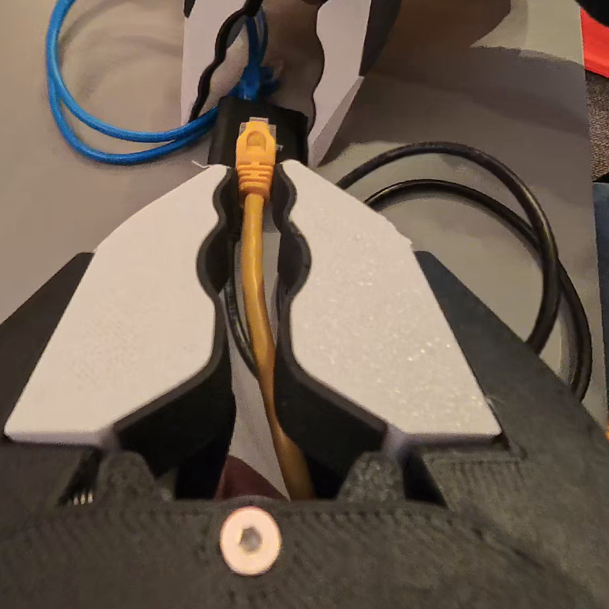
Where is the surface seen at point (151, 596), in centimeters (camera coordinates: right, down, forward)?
(-1.5, 2.6, 5.0)

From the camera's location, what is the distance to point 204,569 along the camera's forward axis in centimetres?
5.3

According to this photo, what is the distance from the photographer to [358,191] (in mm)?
277

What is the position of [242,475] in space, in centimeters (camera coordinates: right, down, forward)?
(-2.9, 7.0, 22.7)

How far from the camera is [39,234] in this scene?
24.1cm

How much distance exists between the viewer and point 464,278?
0.272 meters

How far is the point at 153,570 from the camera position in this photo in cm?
5.2

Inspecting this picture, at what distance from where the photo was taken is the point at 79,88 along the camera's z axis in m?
0.269

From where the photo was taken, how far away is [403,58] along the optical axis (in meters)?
0.313

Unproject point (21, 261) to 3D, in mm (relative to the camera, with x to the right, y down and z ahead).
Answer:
(-148, -23, 236)

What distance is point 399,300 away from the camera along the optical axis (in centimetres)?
8.6

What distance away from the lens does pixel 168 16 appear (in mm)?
295
